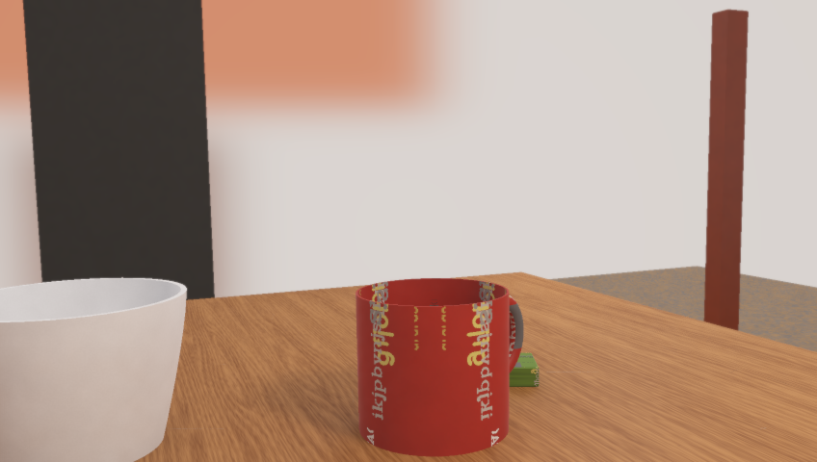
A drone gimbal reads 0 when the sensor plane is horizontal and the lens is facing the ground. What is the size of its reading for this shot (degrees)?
84

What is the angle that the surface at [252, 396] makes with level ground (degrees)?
0

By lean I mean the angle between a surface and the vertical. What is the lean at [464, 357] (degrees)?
0

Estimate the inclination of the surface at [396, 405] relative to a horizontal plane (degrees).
90

